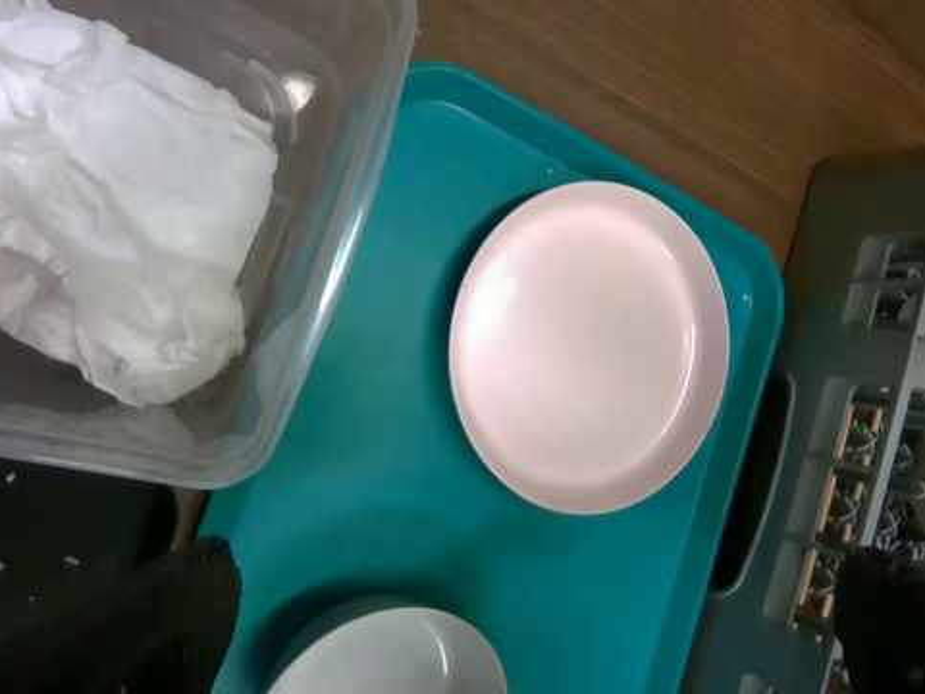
end effector tip to the white napkin at (x=95, y=213) distance = 22.9 cm
